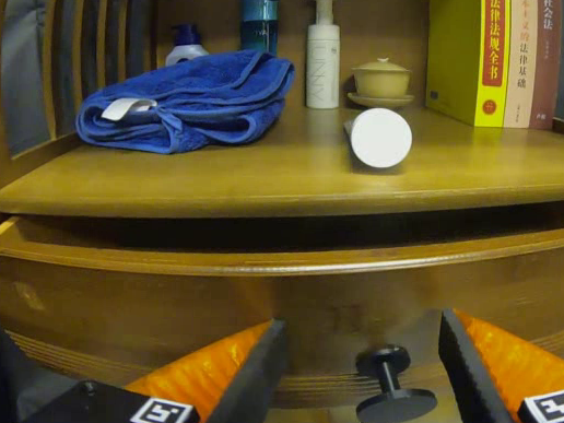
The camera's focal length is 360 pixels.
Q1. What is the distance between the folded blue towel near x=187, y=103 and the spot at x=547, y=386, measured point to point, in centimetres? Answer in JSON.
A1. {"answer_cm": 29}

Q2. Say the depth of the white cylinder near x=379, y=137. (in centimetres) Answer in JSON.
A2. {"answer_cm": 21}

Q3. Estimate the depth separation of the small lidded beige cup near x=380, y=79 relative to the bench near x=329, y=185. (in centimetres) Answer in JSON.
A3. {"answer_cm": 21}

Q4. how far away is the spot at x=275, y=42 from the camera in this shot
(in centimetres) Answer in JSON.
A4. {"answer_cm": 44}

